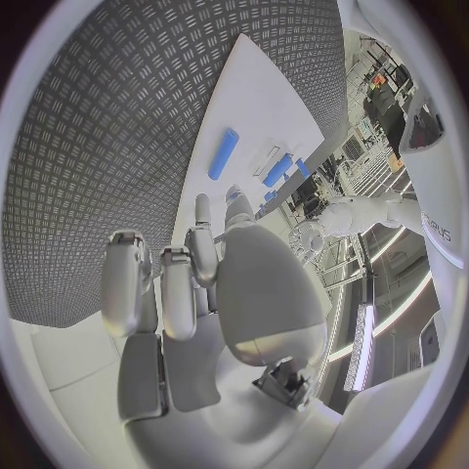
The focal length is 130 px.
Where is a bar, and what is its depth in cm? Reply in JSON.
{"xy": [223, 153], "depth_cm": 12.3}
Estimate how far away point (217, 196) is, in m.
0.223
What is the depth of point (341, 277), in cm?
177.1
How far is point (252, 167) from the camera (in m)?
0.208
